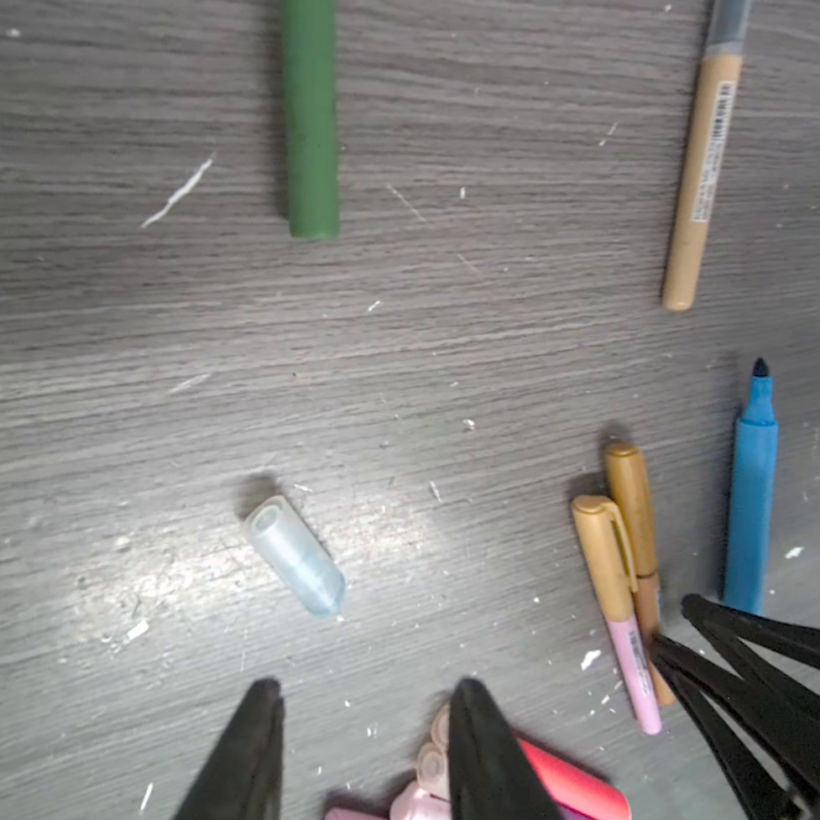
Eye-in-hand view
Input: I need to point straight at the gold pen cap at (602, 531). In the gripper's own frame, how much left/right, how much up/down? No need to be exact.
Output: right: 95 mm, down: 54 mm
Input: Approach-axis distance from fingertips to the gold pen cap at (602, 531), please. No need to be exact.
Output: 110 mm
